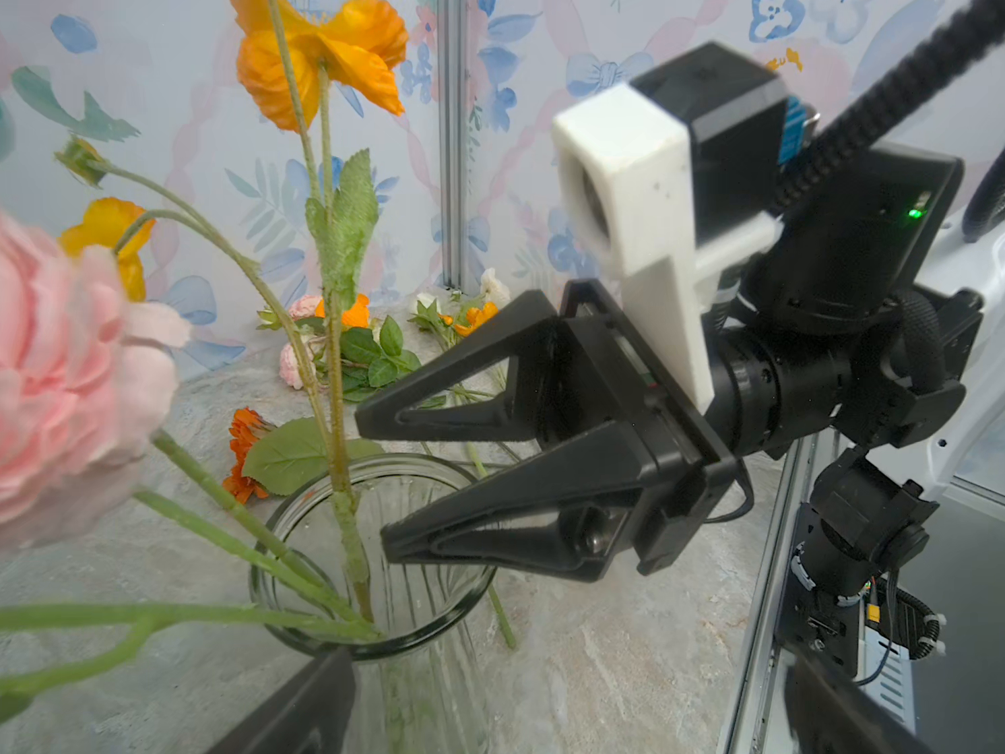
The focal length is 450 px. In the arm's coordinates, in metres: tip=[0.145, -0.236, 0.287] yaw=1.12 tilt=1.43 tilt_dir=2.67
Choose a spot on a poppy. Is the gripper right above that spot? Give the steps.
Poppy: at (324, 55)
Where the gripper would land: below the image
Offset right in the image ≈ -0.120 m
Offset up in the image ≈ 0.197 m
Image right, in the arm's axes = (cos(yaw), sin(yaw)) = (cos(1.12), sin(1.12)) = (0.436, 0.900)
Image up, in the arm's axes = (-sin(yaw), cos(yaw)) = (-0.900, 0.436)
Move = offset right · image right + offset up · image up = -0.120 · (0.436, 0.900) + 0.197 · (-0.900, 0.436) = (-0.230, -0.022) m
New position = tip + move = (0.145, -0.236) + (-0.230, -0.022) = (-0.085, -0.258) m
Distance to move = √((-0.230)² + (-0.022)²) = 0.231 m
Lined up (within 0.02 m)? 0.231 ≥ 0.02, so no
